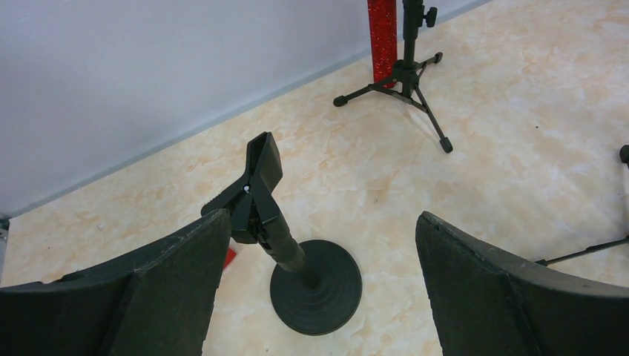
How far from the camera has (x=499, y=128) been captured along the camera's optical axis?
452 mm

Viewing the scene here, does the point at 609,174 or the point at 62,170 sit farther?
the point at 62,170

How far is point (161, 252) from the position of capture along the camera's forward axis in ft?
0.307

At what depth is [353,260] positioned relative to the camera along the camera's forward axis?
15.20 inches

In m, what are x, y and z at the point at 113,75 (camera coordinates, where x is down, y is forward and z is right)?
(-0.151, 0.467, -0.303)

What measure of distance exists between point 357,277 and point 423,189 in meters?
0.148

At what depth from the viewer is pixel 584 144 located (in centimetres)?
41.5

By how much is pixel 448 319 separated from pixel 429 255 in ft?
0.085

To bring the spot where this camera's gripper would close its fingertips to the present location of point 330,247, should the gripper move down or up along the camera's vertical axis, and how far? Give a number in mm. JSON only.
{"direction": "down", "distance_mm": 66}

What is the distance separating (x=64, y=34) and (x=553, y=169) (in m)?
0.649

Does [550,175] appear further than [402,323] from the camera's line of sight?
Yes

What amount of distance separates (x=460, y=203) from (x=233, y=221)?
0.314m

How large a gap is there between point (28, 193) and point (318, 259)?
1.755 feet

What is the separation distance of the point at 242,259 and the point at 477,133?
14.56 inches

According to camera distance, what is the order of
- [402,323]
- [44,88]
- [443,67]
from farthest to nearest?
[443,67] → [44,88] → [402,323]

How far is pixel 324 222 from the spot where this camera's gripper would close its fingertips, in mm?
281

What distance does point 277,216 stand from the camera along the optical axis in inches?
7.33

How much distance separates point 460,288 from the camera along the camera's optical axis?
9.9 centimetres

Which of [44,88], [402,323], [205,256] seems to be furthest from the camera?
[44,88]

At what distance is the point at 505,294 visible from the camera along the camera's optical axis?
0.076 metres

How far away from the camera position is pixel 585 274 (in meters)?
0.339

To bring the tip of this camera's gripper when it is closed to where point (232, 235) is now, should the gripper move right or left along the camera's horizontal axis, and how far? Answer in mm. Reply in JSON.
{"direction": "left", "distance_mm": 52}

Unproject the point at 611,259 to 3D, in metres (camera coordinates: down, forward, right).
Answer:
(0.088, 0.342, 0.315)

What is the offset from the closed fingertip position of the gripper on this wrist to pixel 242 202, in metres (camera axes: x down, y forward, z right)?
(-0.004, 0.050, -0.048)

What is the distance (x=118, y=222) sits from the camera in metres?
0.491

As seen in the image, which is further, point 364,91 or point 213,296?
point 364,91

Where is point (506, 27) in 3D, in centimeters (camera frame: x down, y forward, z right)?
(-26.2, 55.3, 32.6)
